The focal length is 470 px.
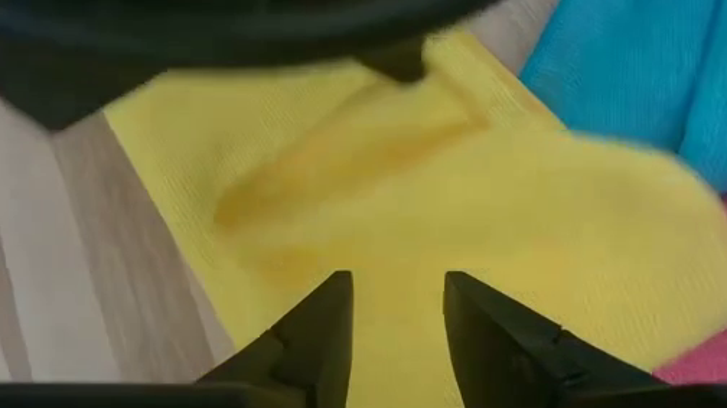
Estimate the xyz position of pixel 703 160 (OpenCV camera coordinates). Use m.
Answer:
(0.122, -0.016, 0.170)

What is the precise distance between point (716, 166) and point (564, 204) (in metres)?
0.056

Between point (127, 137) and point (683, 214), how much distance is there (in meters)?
0.239

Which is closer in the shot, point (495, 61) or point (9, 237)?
point (495, 61)

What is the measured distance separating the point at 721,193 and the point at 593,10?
0.086 meters

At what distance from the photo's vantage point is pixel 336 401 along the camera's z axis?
3.01 inches

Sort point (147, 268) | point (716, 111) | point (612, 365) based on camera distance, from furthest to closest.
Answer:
1. point (147, 268)
2. point (716, 111)
3. point (612, 365)

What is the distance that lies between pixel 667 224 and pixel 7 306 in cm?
28.9

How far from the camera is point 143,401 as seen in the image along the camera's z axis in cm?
3.4

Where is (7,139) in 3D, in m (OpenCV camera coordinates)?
(-0.194, -0.035, 0.247)

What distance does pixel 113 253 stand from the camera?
222 millimetres

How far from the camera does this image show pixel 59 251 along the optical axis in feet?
0.746

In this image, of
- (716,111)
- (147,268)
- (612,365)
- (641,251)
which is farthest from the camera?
(147,268)

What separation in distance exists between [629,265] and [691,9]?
0.381ft

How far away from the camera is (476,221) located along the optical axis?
0.178m

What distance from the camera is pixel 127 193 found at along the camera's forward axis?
228 mm

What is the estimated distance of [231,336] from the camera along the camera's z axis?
0.199 meters

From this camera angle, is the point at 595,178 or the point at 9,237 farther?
the point at 9,237

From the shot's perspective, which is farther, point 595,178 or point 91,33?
point 595,178

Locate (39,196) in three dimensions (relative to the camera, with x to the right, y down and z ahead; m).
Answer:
(-0.168, -0.004, 0.236)

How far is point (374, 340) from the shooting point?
0.615 ft

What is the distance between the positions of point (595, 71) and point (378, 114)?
0.295 feet

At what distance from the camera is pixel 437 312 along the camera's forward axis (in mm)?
184
